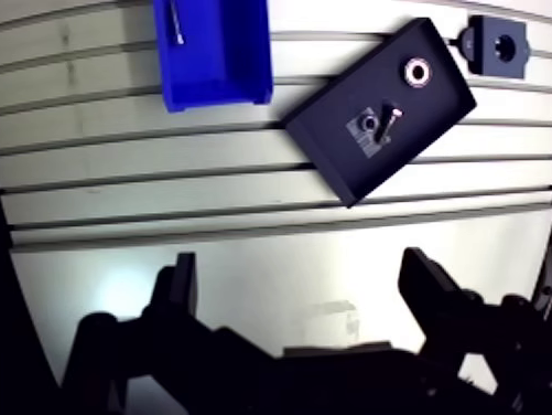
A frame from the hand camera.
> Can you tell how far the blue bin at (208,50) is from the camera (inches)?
Roughly 16.6 inches
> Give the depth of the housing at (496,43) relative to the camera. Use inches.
Roughly 18.4 inches
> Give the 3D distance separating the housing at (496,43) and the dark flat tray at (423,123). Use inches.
Roughly 6.2 inches
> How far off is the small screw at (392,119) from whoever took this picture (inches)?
Roughly 18.4 inches
